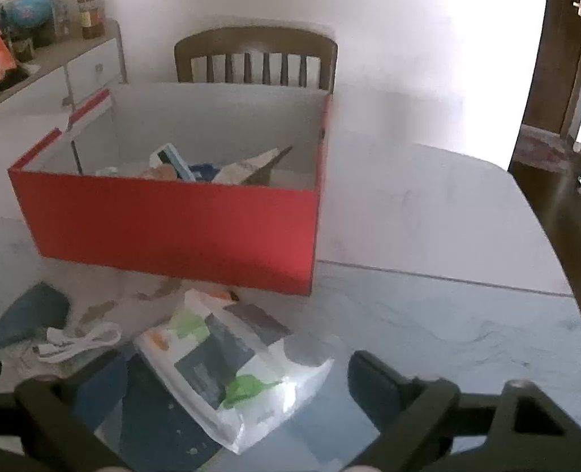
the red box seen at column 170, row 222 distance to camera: 327 mm
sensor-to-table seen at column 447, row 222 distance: 457 mm
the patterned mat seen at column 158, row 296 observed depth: 354 mm
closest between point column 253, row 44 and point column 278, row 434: point column 278, row 434
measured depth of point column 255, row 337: 268 mm
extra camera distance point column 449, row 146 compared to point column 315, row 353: 977 mm
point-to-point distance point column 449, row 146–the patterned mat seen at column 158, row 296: 1152 mm
